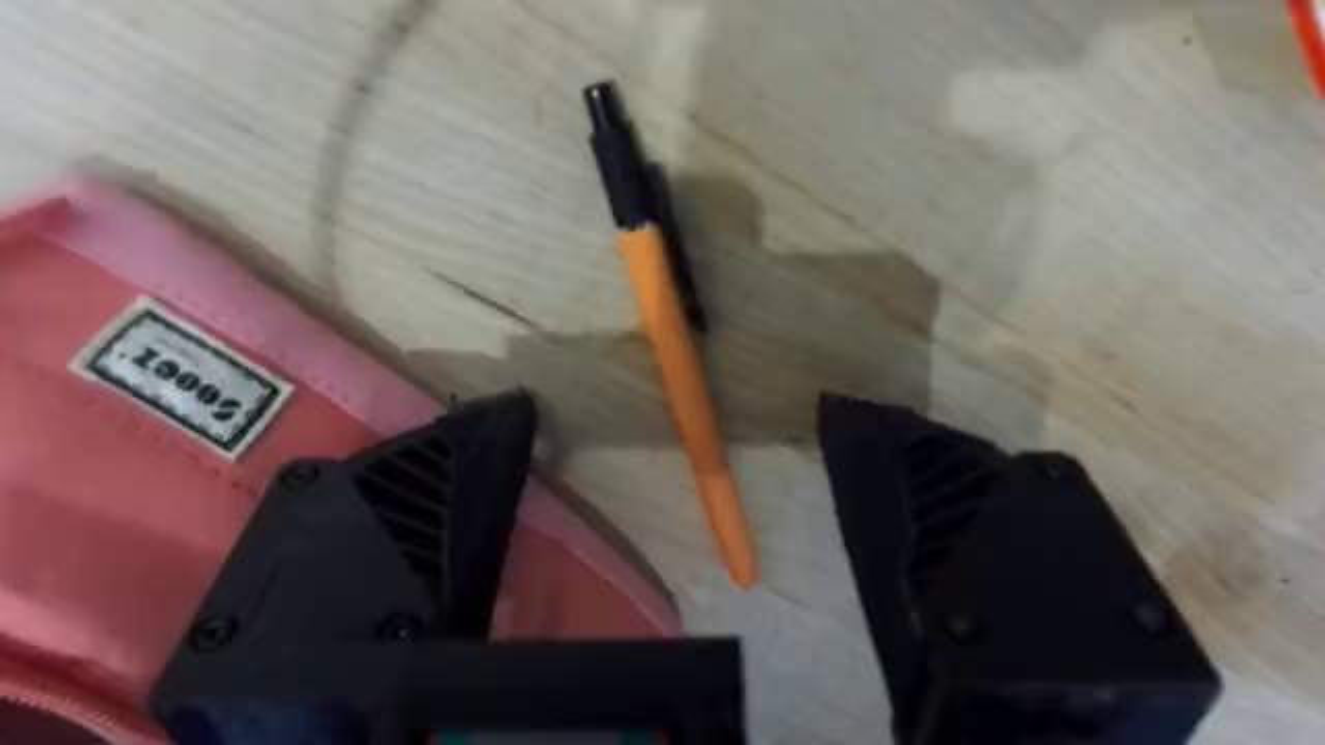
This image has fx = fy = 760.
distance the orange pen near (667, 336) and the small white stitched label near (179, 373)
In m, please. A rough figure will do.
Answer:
About 0.11 m
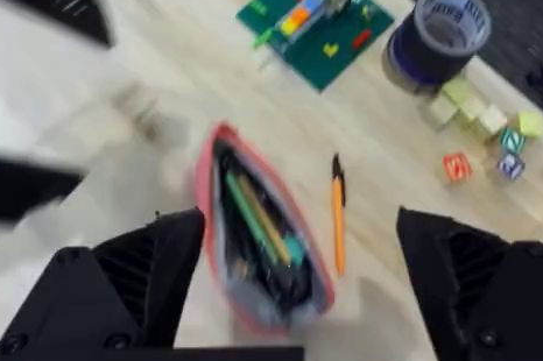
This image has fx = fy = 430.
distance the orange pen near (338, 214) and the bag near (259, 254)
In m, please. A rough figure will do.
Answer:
About 0.11 m
